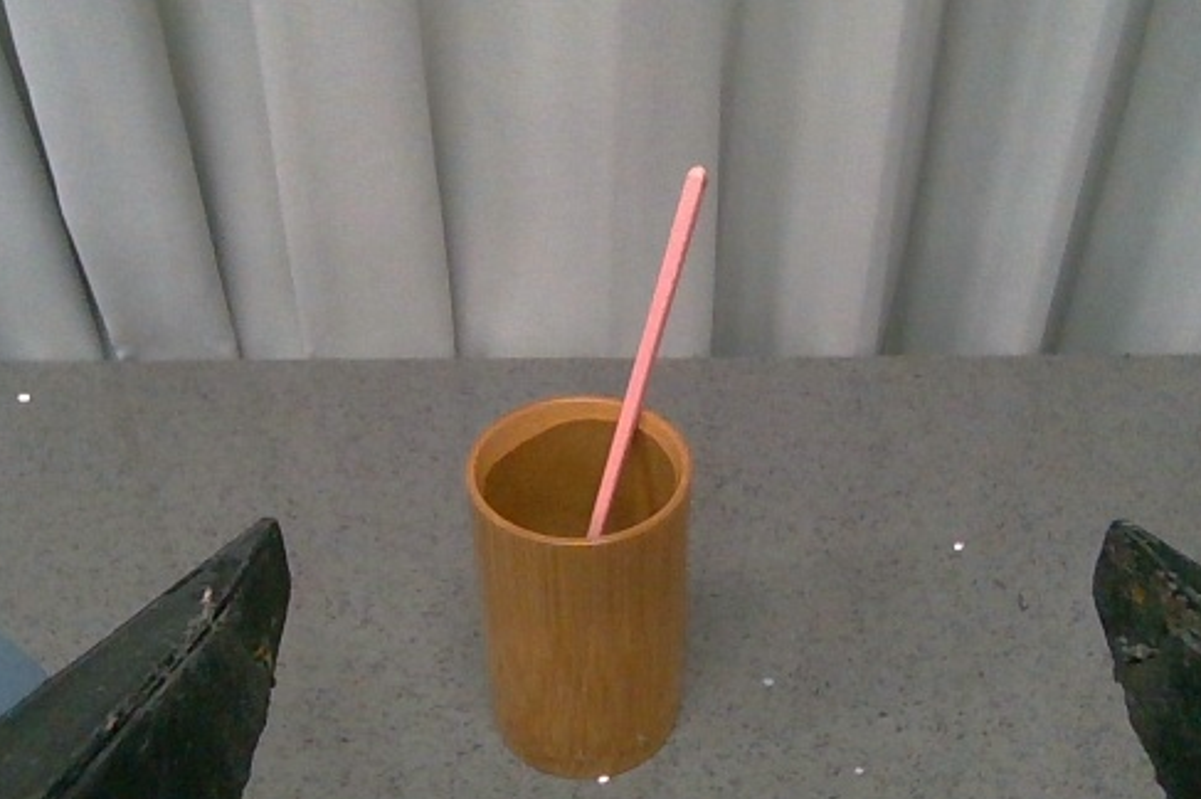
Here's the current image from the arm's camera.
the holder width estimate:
7.4 cm
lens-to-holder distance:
34.3 cm
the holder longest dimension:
14.6 cm
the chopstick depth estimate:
36.8 cm
